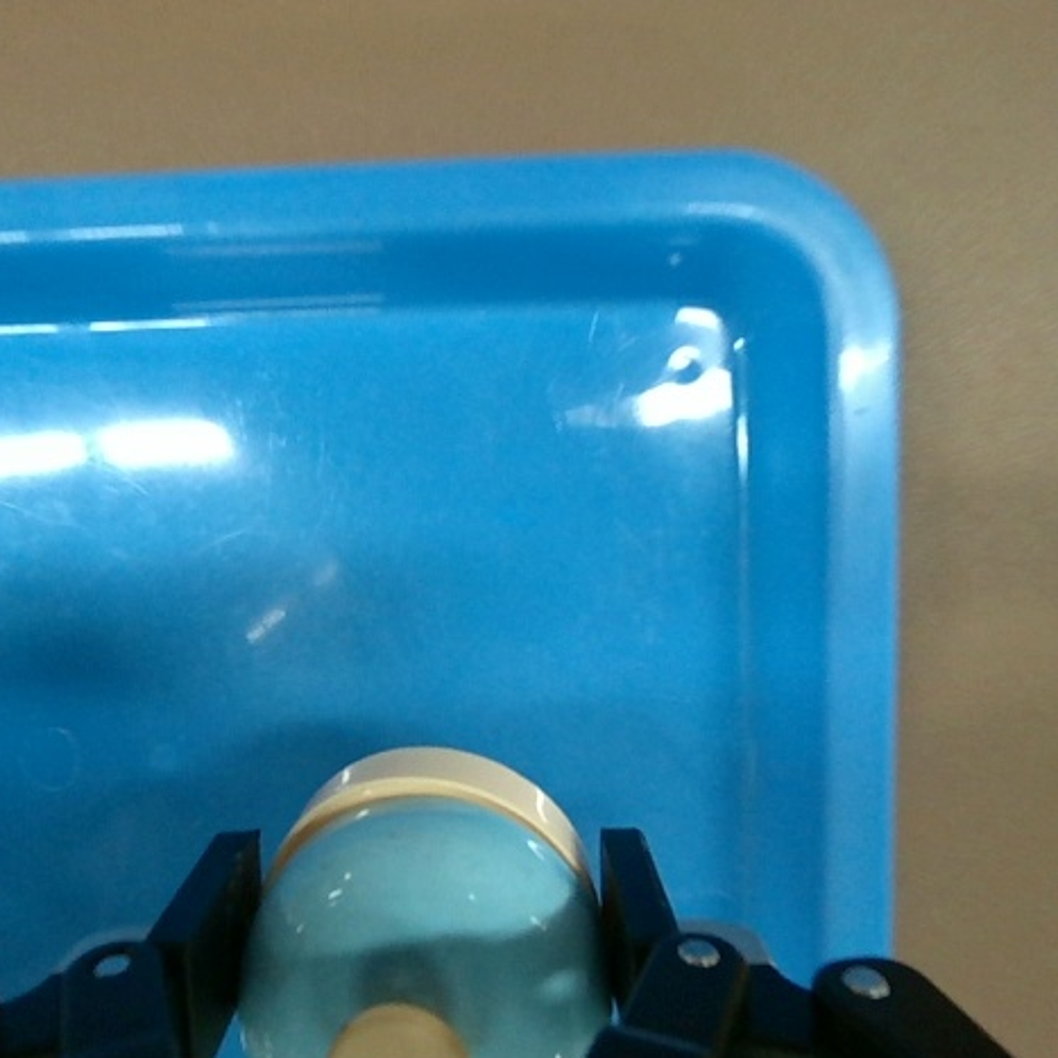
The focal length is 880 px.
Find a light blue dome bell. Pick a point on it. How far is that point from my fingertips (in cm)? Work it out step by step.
Where the fingertips would meet: pixel (427, 866), depth ≈ 16.4 cm
Light blue dome bell: pixel (431, 916), depth ≈ 12.7 cm
Ahead = object depth - fingertip depth = 12.7 - 16.4 = -3.7 cm
Right of the fingertips ≈ 0.3 cm
Down from the fingertips ≈ -0.6 cm
Distance = √(ahead² + right² + down²) = √((-3.7)² + 0.3² + (-0.6)²) = 3.8 cm
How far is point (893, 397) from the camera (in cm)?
17.4
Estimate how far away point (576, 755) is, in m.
0.211
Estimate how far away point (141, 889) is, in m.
0.221
